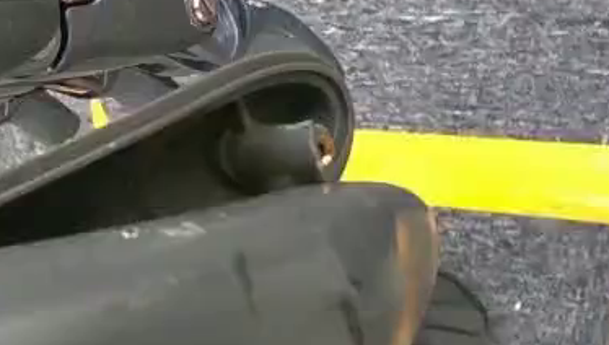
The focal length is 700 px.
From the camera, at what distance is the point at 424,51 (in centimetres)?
60.9

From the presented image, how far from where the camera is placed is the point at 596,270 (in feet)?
1.96

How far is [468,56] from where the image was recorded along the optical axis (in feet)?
1.97

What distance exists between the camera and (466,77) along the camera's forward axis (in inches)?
23.76

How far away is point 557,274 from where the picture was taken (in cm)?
60.4

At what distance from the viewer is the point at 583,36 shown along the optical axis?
0.58m

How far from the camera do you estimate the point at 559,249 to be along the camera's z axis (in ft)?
1.97

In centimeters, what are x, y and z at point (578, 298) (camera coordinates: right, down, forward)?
(21.6, 10.4, 60.3)

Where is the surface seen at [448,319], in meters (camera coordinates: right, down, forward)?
(0.121, 0.128, 0.626)

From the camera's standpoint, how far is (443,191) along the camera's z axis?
2.033 ft

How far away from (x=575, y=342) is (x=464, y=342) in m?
0.08

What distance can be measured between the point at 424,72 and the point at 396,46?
0.103 ft

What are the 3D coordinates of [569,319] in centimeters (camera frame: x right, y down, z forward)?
(21.1, 12.2, 60.7)

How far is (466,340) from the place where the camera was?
0.62m
